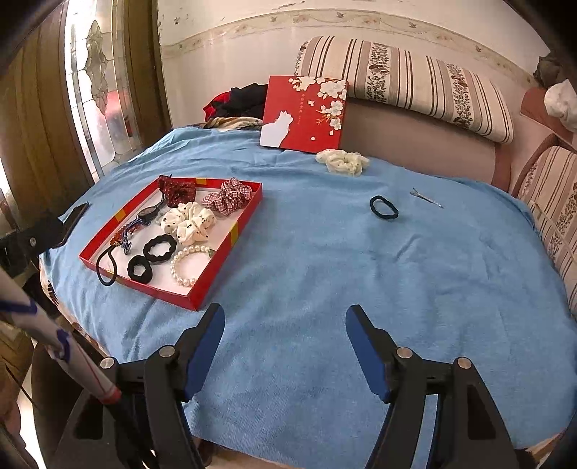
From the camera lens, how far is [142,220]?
1.101ft

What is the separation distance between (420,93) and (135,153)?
4.332ft

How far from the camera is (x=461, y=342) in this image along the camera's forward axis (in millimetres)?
189

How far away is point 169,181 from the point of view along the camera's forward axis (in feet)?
1.185

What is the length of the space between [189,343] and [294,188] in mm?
392

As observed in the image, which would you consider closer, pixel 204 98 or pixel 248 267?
pixel 248 267

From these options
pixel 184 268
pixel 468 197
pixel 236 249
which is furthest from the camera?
pixel 468 197

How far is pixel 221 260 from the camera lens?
286mm

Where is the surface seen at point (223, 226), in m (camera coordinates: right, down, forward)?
(-0.099, -0.037, 0.344)

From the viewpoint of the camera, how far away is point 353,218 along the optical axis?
36.2cm

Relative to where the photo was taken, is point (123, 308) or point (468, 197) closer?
point (123, 308)

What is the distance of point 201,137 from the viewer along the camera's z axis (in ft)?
2.204

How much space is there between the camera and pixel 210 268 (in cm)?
25.5

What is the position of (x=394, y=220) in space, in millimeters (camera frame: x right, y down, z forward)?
(192, -50, 356)

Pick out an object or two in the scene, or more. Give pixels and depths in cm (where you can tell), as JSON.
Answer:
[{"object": "pearl bracelet", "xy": [187, 265]}, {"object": "striped sofa cushion", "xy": [403, 82], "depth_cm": 43.4}, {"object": "silver hair clip", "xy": [425, 198], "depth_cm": 41.6}, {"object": "red box lid", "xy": [303, 112], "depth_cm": 53.7}, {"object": "white scrunchie", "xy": [342, 161], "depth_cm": 48.1}, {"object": "red tray", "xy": [249, 212], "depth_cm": 35.3}]

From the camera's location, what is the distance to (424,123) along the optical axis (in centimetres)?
48.9

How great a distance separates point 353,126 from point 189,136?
57.8 centimetres

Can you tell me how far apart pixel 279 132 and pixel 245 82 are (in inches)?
22.40
